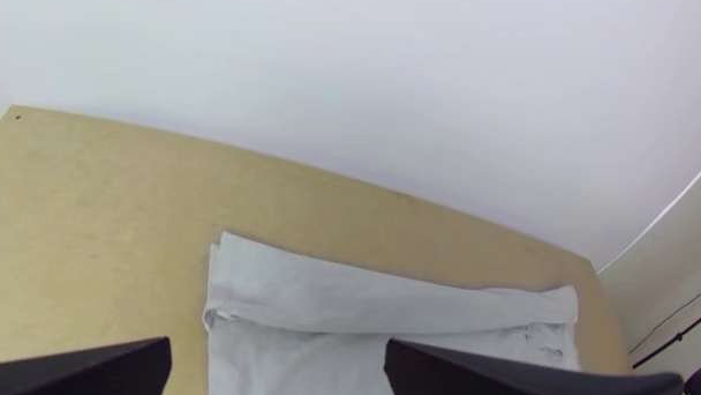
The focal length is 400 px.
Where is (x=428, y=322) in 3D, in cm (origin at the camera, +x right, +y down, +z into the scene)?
(9.9, 15.0, 46.8)

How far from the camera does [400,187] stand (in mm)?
653

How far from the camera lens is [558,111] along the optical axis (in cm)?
58.6

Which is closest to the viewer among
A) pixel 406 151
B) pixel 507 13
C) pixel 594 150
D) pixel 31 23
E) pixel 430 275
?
pixel 31 23

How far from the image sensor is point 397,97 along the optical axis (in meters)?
0.529

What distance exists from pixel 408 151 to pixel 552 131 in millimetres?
267

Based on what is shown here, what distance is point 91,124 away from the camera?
43.1 centimetres

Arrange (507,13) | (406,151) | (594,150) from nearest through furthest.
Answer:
(507,13) → (406,151) → (594,150)

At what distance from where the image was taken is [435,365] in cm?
8.4

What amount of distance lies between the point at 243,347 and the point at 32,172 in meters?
0.307

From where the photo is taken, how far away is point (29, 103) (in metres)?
0.393

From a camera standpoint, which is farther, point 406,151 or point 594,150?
point 594,150

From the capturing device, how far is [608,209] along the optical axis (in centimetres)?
83.4

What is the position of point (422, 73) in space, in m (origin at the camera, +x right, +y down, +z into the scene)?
(0.099, -0.165, 0.508)

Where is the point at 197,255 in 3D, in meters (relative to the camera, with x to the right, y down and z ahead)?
(-0.153, 0.058, 0.378)

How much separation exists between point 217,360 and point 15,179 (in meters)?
0.301

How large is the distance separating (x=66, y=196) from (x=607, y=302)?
42.37 inches

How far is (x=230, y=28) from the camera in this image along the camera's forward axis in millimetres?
413

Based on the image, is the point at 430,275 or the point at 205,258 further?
the point at 430,275

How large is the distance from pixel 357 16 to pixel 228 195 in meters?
0.263

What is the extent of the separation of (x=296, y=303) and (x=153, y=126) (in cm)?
30.3

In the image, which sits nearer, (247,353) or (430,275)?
(247,353)

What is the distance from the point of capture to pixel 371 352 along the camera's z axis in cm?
39.5
